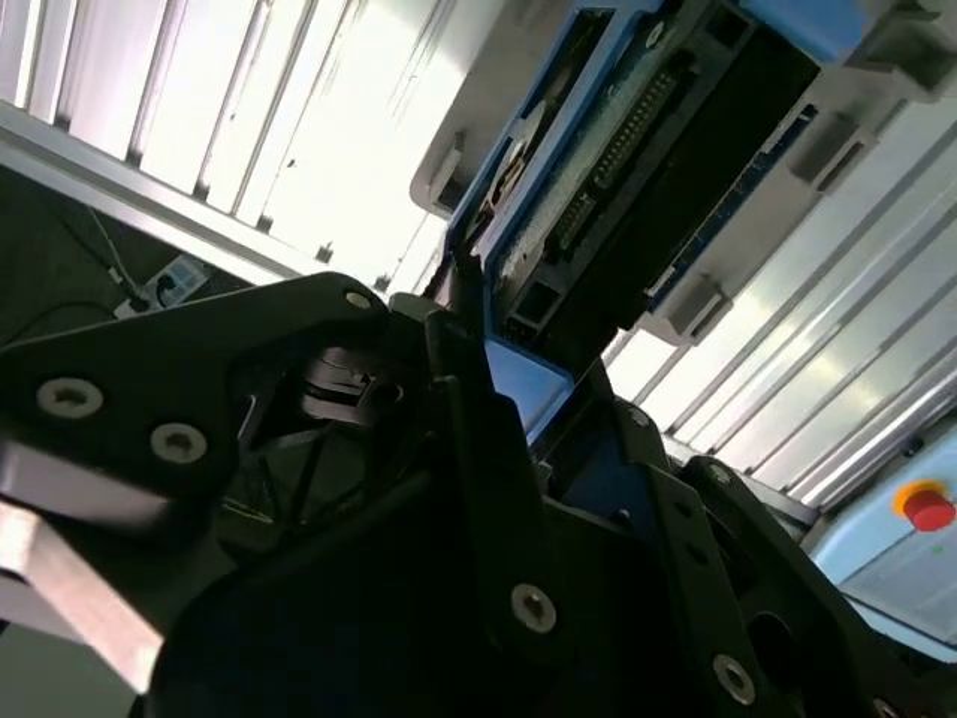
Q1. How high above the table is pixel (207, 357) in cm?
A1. ~28.3 centimetres

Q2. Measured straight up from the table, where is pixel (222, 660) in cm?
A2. ~31.8 centimetres

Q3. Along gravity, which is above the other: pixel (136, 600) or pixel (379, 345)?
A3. Pixel (136, 600)

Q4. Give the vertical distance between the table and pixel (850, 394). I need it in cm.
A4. ~0.0 centimetres

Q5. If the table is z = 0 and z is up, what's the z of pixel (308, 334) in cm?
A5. ~26.7 centimetres

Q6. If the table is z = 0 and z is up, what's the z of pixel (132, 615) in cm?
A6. ~31.4 centimetres

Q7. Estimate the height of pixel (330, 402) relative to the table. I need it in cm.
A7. ~26.4 centimetres

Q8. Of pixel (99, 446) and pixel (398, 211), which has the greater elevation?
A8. Pixel (99, 446)

